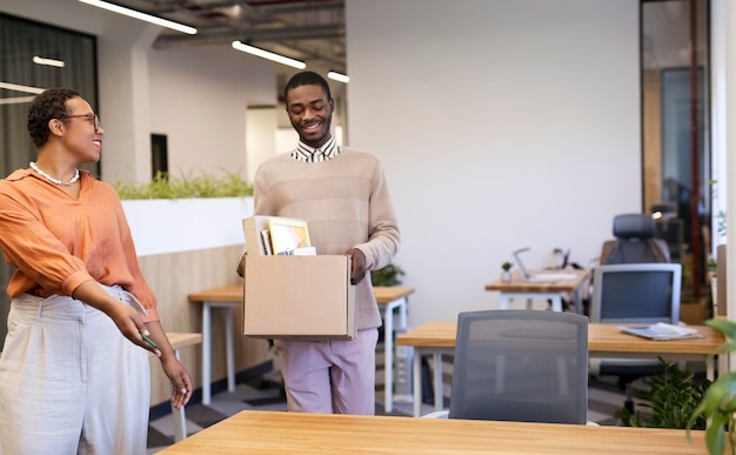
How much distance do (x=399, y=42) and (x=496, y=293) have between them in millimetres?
2400

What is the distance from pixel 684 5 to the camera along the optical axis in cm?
835

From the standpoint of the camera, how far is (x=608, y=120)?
8141mm

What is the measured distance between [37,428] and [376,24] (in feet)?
22.5

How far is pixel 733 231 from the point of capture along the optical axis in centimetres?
268

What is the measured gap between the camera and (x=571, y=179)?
823cm

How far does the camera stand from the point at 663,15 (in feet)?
27.4

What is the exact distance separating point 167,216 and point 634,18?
4316mm

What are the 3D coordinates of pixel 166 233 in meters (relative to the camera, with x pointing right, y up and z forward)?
(-1.28, -0.04, 6.14)

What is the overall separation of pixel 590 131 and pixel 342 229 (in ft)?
18.3

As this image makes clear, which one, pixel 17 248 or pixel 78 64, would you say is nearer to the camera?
pixel 17 248

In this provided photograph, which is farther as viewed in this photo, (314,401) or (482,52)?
(482,52)

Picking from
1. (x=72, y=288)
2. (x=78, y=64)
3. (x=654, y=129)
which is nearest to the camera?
(x=72, y=288)

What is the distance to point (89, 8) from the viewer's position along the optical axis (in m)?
10.2

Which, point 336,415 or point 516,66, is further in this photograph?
point 516,66

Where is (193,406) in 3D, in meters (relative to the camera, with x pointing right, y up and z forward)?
(-1.14, -1.17, 6.33)

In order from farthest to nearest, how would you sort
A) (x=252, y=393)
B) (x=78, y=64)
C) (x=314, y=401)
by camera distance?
(x=78, y=64) > (x=252, y=393) > (x=314, y=401)

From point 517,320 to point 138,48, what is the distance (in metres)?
8.51

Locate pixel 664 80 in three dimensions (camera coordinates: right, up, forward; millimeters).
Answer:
(2570, 1272, 8383)

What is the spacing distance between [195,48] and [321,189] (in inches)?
420

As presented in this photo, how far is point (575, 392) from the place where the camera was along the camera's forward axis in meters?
2.74

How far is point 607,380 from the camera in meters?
7.05

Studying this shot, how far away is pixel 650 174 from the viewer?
8305 mm
